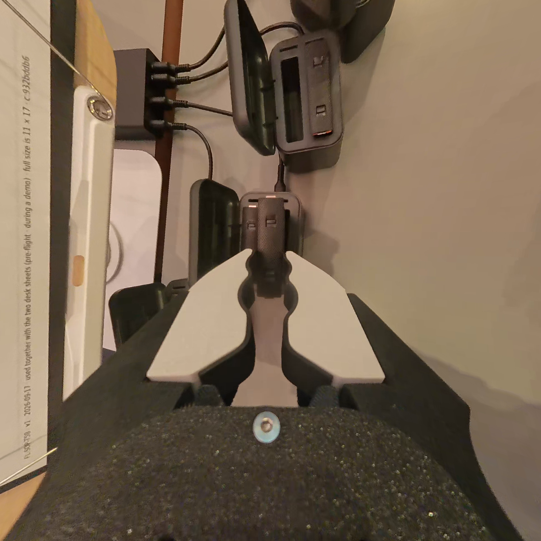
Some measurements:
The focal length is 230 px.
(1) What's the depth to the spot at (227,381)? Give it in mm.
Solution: 70 mm
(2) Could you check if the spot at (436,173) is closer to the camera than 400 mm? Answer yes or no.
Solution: Yes
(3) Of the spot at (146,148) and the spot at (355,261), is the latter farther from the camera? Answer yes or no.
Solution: No
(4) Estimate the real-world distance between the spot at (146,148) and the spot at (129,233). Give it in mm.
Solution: 92 mm
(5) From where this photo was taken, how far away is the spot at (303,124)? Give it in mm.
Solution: 159 mm
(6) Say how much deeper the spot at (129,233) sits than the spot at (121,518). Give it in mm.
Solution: 213 mm
